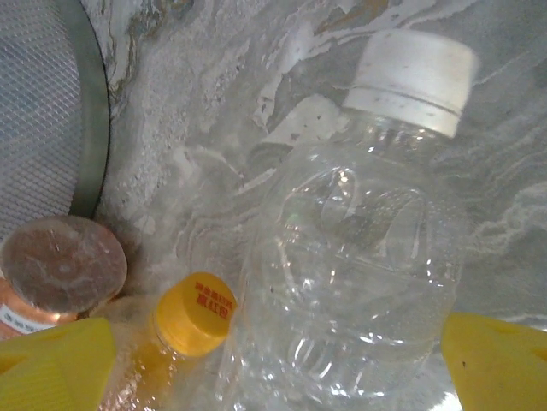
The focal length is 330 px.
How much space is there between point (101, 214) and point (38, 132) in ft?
0.208

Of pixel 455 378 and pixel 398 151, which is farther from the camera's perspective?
pixel 398 151

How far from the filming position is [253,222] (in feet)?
0.519

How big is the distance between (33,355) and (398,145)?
124 mm

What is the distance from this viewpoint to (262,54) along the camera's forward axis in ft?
0.480

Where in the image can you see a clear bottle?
[359, 257]

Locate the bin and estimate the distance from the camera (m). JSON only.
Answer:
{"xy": [38, 112], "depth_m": 0.158}

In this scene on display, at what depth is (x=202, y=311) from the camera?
13.0cm

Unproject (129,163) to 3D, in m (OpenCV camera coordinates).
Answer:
(-0.084, -0.024, 0.191)

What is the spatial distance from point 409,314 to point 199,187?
11.2 cm

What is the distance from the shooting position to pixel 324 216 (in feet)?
0.443

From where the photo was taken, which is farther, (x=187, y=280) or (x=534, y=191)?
(x=187, y=280)

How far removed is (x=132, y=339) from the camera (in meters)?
0.162

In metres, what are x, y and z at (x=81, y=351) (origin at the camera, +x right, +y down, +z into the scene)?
(-0.047, 0.035, 0.080)

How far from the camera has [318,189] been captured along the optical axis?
137mm

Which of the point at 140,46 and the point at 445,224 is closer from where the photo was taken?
the point at 445,224

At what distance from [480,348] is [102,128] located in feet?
0.662

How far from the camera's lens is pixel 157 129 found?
0.179 m

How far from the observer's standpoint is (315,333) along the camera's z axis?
0.135 meters
